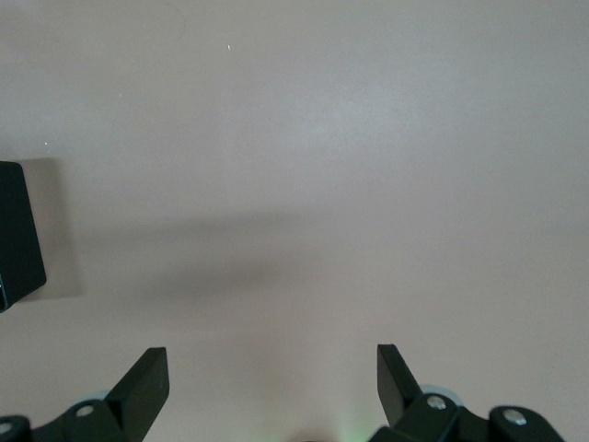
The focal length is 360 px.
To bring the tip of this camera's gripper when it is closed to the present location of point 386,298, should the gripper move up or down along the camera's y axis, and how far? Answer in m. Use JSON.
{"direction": "down", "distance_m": 0.077}

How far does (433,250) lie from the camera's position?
24.32 inches

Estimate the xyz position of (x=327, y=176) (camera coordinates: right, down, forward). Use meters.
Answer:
(0.051, -0.077, 0.599)

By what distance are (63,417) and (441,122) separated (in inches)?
23.83

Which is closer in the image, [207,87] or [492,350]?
[207,87]

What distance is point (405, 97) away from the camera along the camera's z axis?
22.51 inches

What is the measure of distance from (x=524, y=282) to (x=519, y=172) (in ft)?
0.638

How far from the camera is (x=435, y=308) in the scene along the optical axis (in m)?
0.637

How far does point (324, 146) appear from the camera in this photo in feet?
1.936

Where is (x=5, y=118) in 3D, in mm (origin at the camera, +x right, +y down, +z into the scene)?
(-490, -175, 593)

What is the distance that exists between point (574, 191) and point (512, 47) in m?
0.261

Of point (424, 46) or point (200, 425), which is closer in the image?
point (424, 46)

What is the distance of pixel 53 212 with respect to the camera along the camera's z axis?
622 mm

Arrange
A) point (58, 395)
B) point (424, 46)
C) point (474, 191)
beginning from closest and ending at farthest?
point (424, 46), point (474, 191), point (58, 395)

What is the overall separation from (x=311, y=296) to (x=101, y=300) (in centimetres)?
38.7

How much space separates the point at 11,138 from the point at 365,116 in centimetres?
59.8

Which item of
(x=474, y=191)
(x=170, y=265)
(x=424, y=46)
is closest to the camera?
(x=424, y=46)

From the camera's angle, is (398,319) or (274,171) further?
(398,319)

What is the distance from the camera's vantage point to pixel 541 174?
0.588m

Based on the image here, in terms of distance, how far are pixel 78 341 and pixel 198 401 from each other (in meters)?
0.255

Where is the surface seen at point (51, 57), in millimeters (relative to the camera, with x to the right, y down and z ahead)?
(-400, -268, 574)

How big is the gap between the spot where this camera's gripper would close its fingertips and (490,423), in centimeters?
9.2

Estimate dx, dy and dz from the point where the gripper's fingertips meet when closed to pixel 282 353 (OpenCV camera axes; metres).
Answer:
(-0.017, 0.184, 0.499)

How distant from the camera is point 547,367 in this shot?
2.146 ft

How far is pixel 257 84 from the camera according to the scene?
1.883 ft

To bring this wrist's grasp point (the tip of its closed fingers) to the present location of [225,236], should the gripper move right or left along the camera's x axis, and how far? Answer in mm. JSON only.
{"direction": "left", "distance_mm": 115}

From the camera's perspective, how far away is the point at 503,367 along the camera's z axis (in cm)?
65.6
